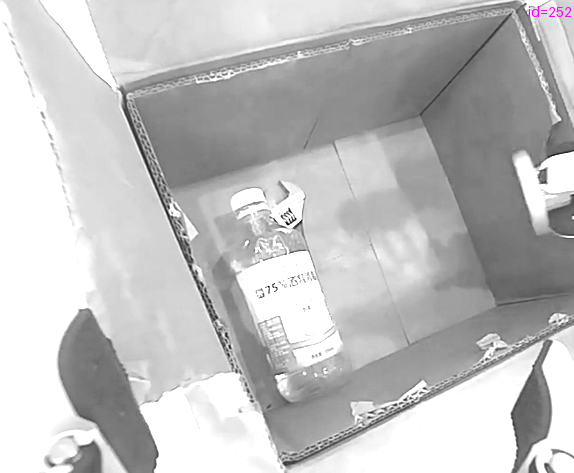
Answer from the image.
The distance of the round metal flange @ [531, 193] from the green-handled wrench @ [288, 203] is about 226 millimeters.
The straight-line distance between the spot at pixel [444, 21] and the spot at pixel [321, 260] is 218 millimeters.
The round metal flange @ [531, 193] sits 254 millimeters from the camera.
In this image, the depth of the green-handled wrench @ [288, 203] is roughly 428 millimeters.
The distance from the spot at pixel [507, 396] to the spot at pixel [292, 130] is 276 millimeters.
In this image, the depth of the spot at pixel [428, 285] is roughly 442 millimeters.
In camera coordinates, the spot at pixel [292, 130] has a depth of 398 millimeters.
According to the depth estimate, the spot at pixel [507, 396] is 251 millimeters from the camera.
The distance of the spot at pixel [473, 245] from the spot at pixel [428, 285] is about 74 millimeters.
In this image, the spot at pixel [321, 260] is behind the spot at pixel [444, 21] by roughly 108 millimeters.
